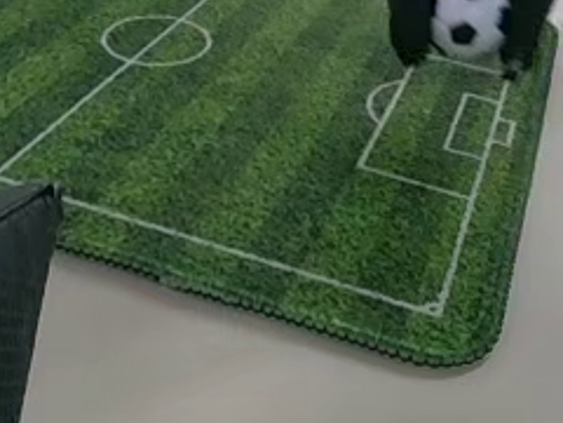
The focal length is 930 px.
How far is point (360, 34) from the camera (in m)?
0.336
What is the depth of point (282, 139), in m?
0.264
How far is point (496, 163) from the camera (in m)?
0.272
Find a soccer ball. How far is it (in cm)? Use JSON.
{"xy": [472, 8], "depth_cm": 24.9}
